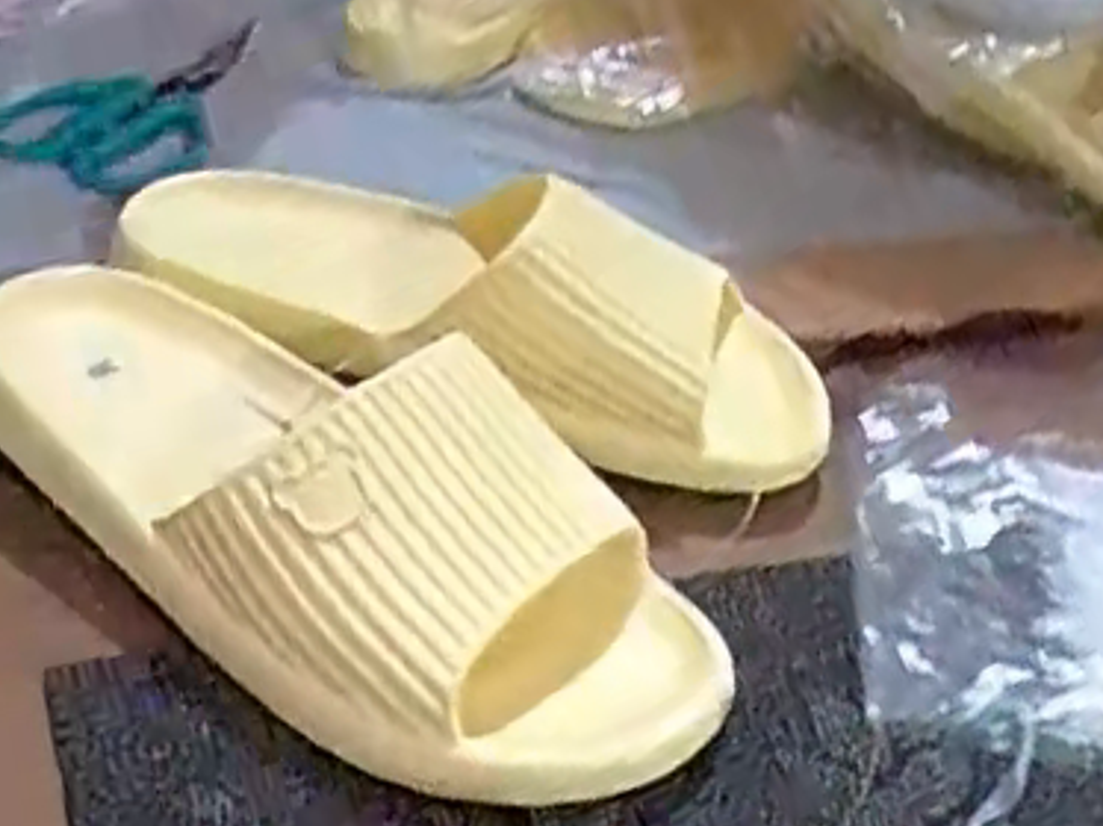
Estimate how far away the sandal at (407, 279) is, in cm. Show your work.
Edge pixels: (131, 196), (830, 449)
Physical size ~ 24.6 cm
Apparent size = sqrt((830 - 131)**2 + (449 - 196)**2) = 743 px
Focal length ~ 1670 px
Depth = focal length * physical size / apparent size = 1670 * 24.6 / 743 = 55.3 cm
